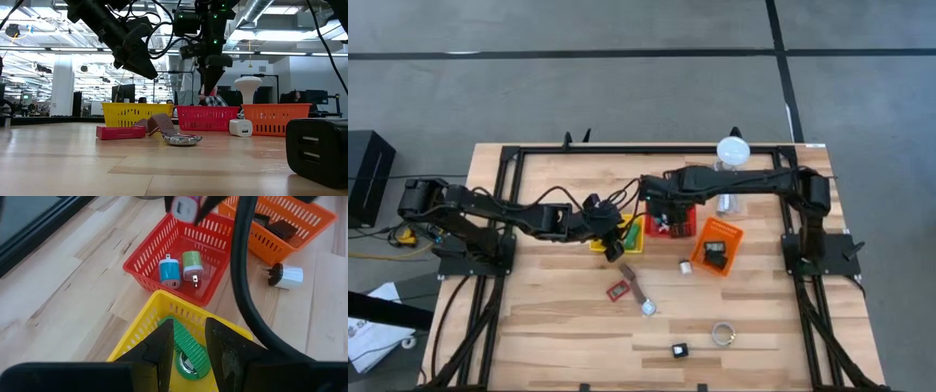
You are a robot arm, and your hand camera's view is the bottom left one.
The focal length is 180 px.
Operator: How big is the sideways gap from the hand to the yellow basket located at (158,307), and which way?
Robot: It's 0.030m left.
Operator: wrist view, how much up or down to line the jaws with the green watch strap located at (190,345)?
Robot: Should be 0.058m down.
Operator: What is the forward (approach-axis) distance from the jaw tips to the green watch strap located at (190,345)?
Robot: 0.060m or so.
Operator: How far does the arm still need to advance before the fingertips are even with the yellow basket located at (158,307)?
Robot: It's 0.092m.
